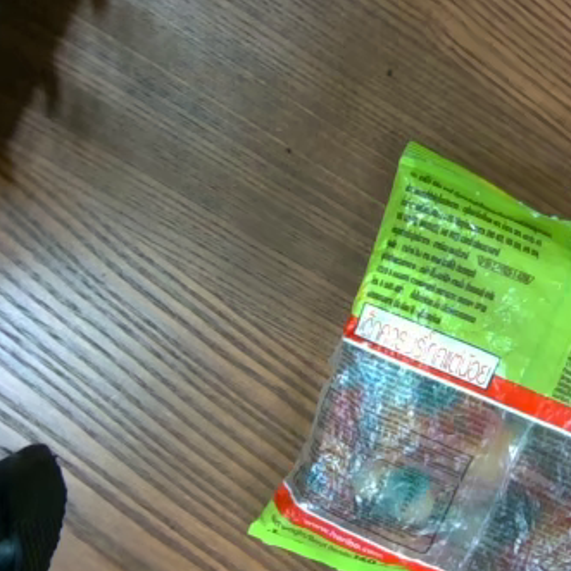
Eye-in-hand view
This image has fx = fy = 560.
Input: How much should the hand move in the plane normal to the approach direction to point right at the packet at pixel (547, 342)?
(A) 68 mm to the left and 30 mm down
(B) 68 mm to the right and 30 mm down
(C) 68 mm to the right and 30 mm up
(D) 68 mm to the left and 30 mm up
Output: B
